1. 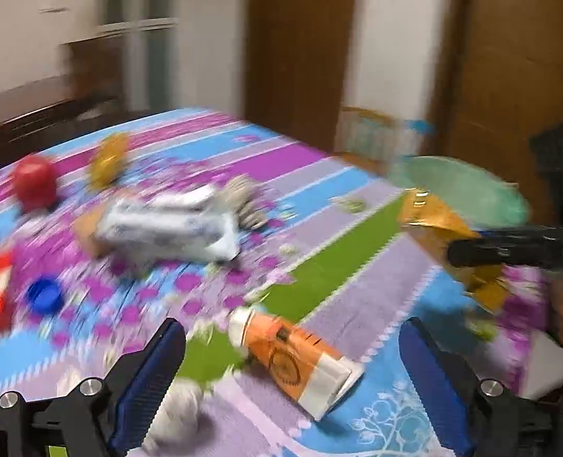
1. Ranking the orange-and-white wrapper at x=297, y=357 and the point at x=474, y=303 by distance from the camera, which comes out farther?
The point at x=474, y=303.
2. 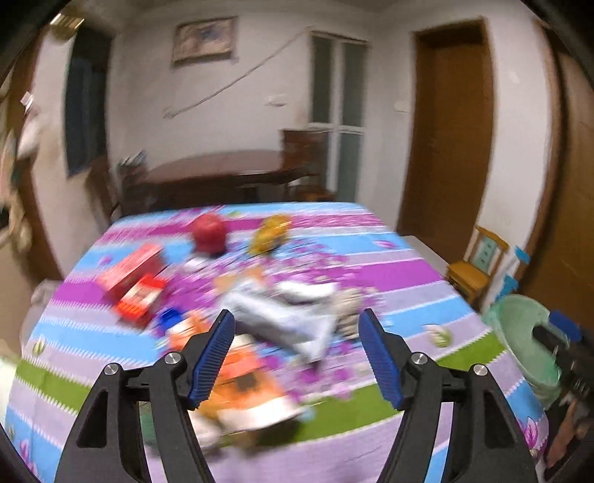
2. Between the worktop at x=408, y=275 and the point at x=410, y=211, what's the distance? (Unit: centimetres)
Approximately 183.4 cm.
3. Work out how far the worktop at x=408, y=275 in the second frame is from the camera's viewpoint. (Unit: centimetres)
Approximately 35.1 cm.
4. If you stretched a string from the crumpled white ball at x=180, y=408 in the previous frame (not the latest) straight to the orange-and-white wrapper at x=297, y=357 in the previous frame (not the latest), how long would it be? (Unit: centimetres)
Approximately 7.4 cm.
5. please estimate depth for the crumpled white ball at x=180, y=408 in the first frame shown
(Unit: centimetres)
Approximately 15.4 cm.
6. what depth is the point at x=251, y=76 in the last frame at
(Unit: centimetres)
Approximately 157.2 cm.
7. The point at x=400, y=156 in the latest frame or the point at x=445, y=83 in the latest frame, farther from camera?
The point at x=400, y=156 in the latest frame.
